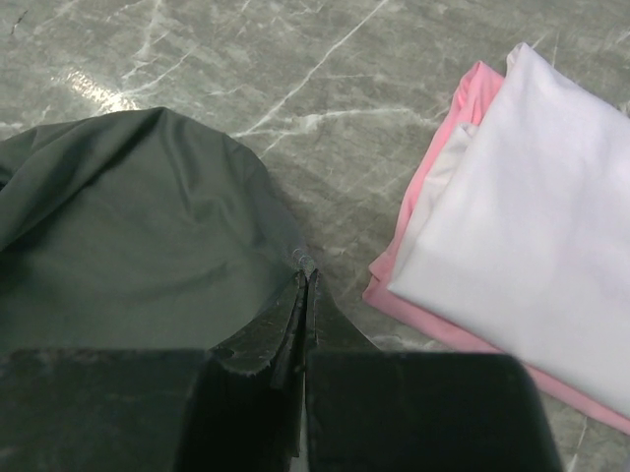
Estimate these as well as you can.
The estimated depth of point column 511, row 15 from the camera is 32.0 cm.
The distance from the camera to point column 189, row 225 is 29.0 cm.
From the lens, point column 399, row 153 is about 31.1 cm away.
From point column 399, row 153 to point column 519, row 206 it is 9.8 cm.
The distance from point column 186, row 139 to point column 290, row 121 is 8.1 cm.
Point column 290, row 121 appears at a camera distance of 30.6 cm.
